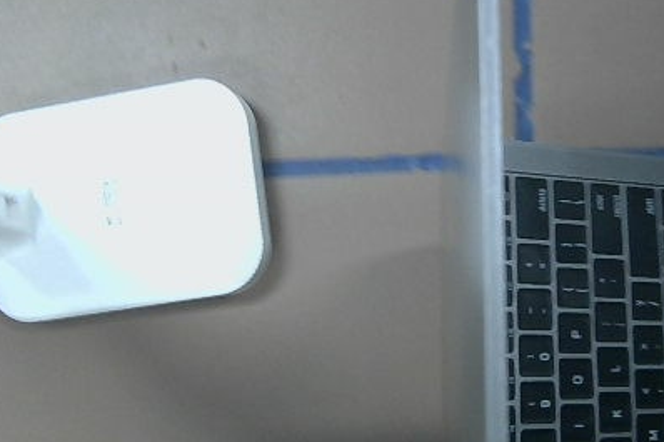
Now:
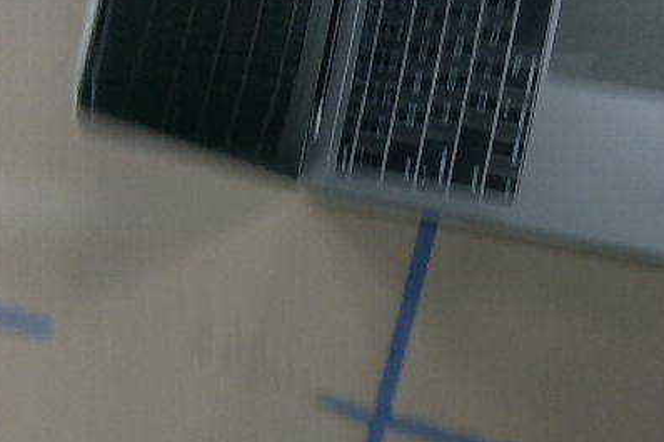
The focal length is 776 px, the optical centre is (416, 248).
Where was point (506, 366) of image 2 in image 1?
out of view
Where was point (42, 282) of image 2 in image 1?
out of view
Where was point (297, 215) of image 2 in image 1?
out of view
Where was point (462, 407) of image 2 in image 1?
out of view
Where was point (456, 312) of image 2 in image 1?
out of view
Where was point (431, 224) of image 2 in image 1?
out of view
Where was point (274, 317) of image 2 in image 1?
out of view
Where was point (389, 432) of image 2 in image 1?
out of view
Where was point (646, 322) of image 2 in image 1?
out of view
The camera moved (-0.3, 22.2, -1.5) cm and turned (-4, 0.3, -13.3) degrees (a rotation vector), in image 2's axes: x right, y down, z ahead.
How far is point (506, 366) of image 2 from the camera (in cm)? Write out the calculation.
Same point in image 1: out of view, so can't triangulate
Depth by eye ≈ 42.6 cm
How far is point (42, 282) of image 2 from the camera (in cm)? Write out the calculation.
Same point in image 1: out of view, so can't triangulate
Depth by eye ≈ 47.0 cm
